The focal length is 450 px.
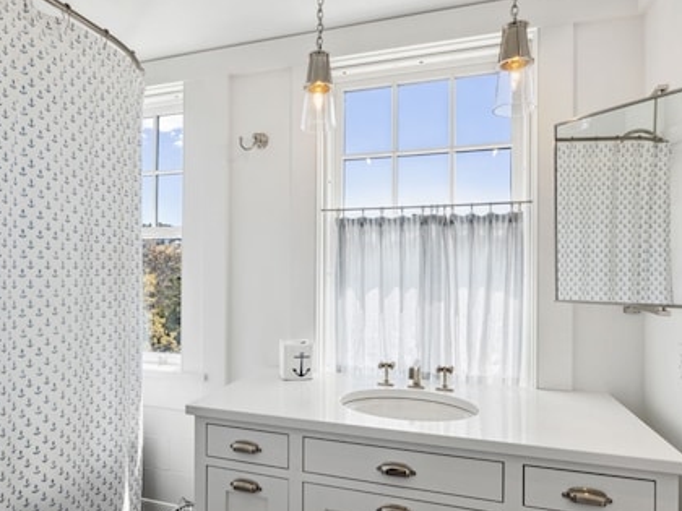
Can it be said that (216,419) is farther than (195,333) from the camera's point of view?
No

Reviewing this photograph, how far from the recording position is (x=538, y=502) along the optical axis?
1.19 meters

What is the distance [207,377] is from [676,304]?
1.83 metres

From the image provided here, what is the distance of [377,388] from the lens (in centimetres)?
175

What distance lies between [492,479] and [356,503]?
39cm

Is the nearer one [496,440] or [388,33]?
[496,440]

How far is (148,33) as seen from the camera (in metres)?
2.08

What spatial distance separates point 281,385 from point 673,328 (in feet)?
4.35

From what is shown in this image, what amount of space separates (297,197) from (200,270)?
24.7 inches

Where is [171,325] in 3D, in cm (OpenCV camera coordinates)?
(-90, 37, 231)

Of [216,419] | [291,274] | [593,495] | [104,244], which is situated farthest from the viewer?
[291,274]

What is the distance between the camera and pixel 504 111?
1.40 m

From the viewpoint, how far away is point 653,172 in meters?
1.53

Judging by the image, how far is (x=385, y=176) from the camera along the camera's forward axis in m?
2.05

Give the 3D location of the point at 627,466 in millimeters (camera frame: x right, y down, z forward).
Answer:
(684, 511, 1129)

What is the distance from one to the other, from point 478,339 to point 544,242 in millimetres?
453

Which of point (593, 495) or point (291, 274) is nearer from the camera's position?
point (593, 495)

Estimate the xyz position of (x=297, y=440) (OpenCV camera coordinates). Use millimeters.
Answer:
(-136, 571, 1357)

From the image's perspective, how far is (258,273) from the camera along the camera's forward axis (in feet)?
7.00

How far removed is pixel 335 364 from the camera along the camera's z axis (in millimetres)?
2010

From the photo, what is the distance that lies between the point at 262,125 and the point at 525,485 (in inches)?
70.1

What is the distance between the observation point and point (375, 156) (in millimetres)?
2069

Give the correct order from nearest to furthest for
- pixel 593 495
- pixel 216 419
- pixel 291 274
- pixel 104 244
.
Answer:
pixel 593 495 → pixel 216 419 → pixel 104 244 → pixel 291 274
